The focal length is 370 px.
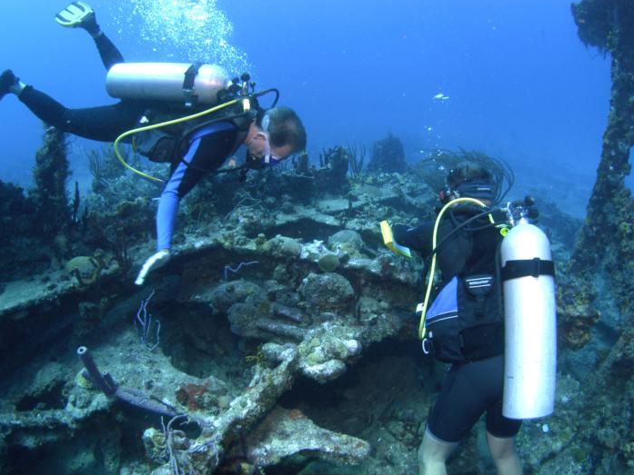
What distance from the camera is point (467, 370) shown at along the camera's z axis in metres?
3.26

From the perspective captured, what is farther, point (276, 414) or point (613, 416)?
point (613, 416)

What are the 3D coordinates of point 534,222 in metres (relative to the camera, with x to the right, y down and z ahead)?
(2.18, -0.15, 3.64)

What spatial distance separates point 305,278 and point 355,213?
135 inches

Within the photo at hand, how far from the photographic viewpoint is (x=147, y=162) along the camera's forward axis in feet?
52.9

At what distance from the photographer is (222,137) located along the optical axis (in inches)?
155

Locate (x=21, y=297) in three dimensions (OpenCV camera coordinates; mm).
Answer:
(-3685, 748, 4585)

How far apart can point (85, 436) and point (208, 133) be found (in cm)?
393

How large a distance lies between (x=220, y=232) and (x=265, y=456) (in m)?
3.53

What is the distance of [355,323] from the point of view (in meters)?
4.60

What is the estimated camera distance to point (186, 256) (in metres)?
5.51

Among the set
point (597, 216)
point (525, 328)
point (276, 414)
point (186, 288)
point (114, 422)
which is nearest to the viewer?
point (525, 328)

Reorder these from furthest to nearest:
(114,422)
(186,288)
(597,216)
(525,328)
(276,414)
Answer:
(597,216)
(186,288)
(114,422)
(276,414)
(525,328)

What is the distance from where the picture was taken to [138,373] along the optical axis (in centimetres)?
436

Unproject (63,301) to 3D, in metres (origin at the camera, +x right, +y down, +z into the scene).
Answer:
(-3.38, 0.86, 4.89)

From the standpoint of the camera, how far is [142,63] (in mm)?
4951

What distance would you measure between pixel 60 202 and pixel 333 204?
524 centimetres

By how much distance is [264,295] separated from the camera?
501 centimetres

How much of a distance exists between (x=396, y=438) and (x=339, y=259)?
239 centimetres

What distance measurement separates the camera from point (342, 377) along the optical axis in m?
4.99

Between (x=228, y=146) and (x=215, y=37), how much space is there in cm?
5494

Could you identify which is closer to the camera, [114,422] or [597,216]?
[114,422]

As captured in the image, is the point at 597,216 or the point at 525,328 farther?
the point at 597,216
